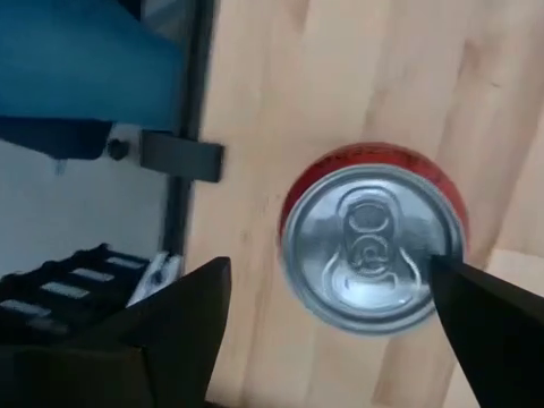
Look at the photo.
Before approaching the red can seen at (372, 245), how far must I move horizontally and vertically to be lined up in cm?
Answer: right: 1.0 centimetres, then up: 0.8 centimetres
